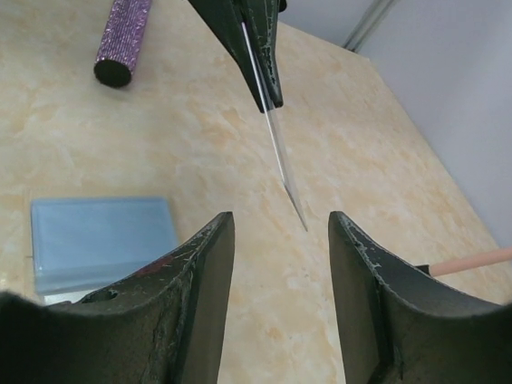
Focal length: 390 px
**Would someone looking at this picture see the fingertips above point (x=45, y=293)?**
yes

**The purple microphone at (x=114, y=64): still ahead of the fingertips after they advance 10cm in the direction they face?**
yes

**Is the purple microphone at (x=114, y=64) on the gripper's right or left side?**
left

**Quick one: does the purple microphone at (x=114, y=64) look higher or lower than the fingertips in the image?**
higher

